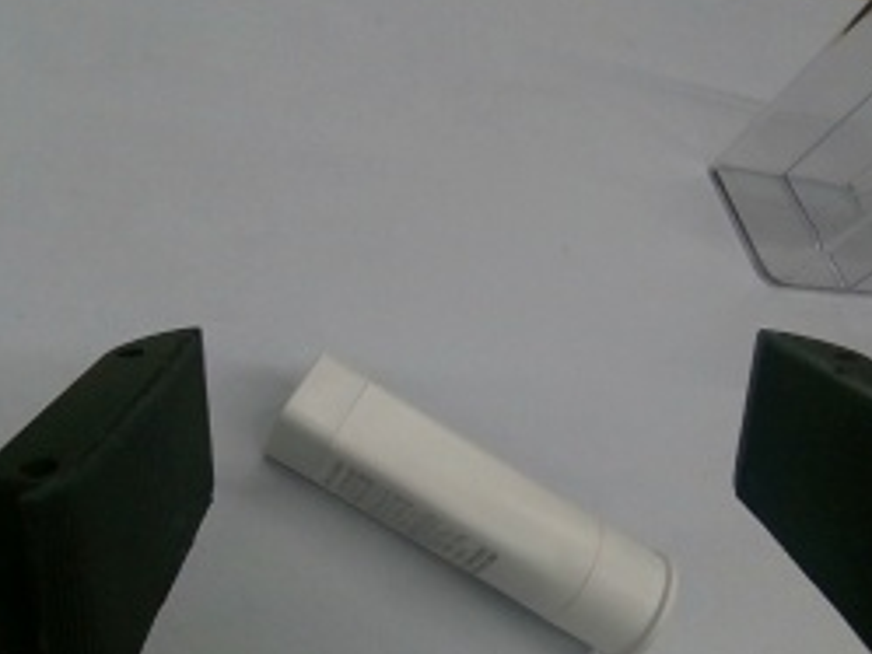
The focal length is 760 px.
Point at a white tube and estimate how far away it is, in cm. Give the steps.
Position in the image: (474, 508)
Opposite edges: (287, 400), (656, 621)
Size in pixels = √((656 − 287)² + (621 − 400)²) = 430 px
True size ≈ 8.8 cm
Depth = focal length × true size ÷ size in pixels = 760 × 8.8 ÷ 430 = 15.6 cm
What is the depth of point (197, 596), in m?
0.15
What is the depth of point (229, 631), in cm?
14.5
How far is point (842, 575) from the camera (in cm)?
8.8
